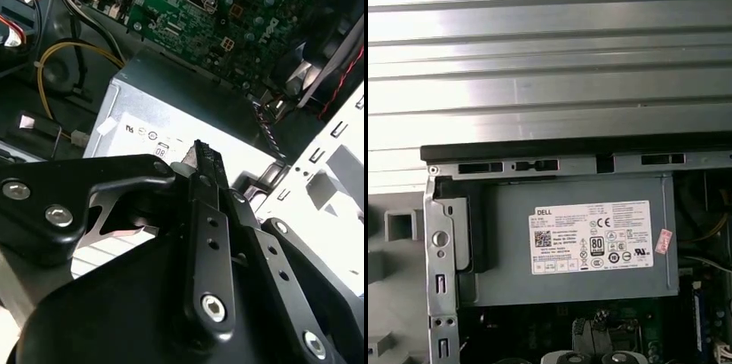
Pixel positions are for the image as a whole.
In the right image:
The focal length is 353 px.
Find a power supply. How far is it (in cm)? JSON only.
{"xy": [578, 245], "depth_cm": 22.3}
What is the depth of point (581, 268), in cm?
22.3
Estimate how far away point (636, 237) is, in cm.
22.4
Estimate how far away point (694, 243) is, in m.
0.372
